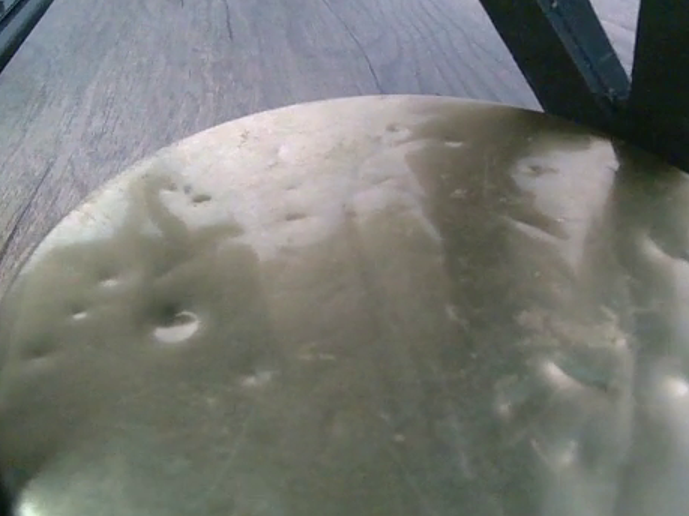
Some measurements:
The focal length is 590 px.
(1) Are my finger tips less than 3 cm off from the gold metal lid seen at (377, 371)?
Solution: no
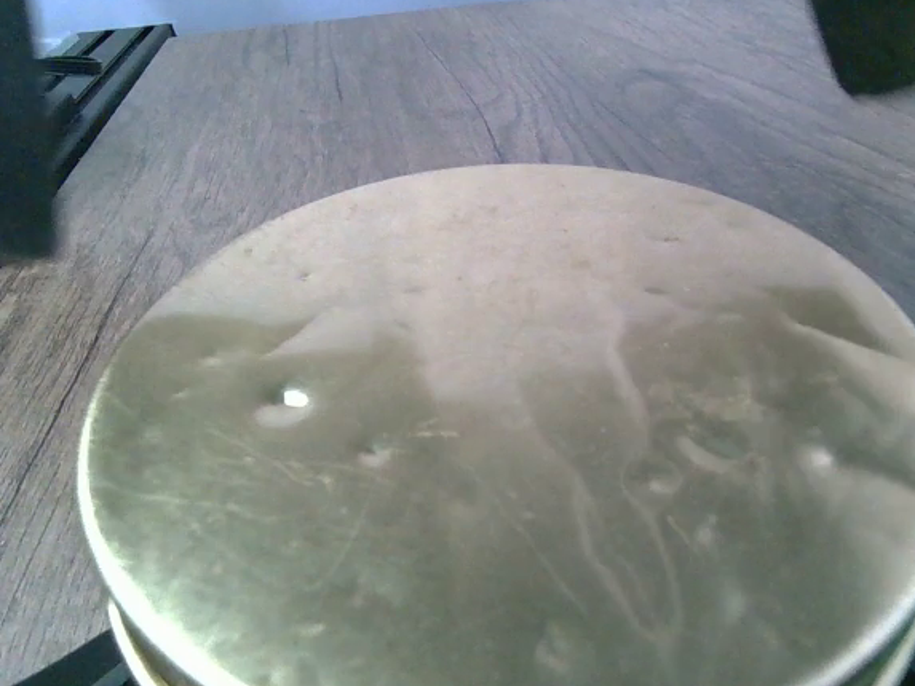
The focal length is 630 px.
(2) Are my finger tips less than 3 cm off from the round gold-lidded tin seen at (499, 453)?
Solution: no
